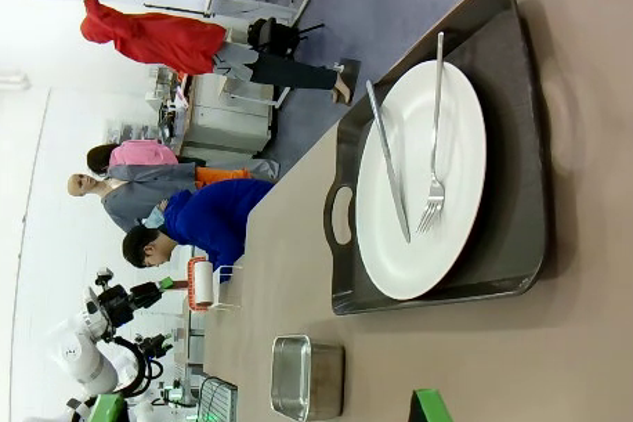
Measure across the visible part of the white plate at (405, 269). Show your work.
Physical size: about 21.1 cm
Edges: (401, 299), (433, 103)
Size in pixels = sqrt((433 - 401)^2 + (299 - 103)^2) = 199 px
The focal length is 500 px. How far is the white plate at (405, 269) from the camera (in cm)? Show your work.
Depth = focal length * physical size / size in pixels = 500 * 21.1 / 199 = 53.0 cm
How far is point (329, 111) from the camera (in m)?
3.334
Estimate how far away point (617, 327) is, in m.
0.280
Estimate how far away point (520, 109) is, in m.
0.381
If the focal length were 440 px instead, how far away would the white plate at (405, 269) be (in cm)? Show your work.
Depth = focal length * physical size / size in pixels = 440 * 21.1 / 199 = 46.7 cm
